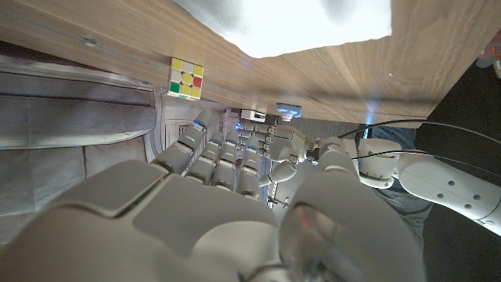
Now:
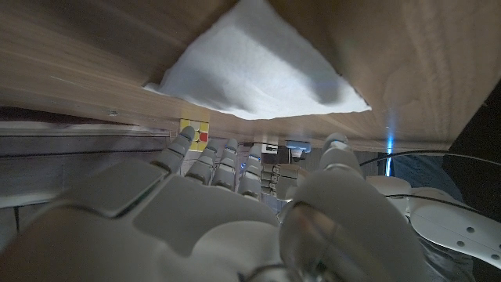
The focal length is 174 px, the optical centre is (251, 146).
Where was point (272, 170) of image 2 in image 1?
[268, 130]
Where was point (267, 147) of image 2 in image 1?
[255, 114]
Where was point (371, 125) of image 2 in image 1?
[376, 71]
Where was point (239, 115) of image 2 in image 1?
[243, 46]
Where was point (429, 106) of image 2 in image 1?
[449, 31]
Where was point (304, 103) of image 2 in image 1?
[325, 21]
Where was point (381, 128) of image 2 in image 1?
[383, 77]
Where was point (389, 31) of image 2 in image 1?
out of view
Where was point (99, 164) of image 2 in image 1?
[72, 113]
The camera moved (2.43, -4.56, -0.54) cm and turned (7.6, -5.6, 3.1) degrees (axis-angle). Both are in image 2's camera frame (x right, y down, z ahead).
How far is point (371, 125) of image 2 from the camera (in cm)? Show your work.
In image 1: (376, 71)
Lens distortion: small, but non-square pixels can throw off triangulation
Estimated depth ≈ 23.0 cm
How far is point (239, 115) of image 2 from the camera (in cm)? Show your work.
In image 1: (243, 46)
Lens distortion: small, but non-square pixels can throw off triangulation
Estimated depth ≈ 24.8 cm
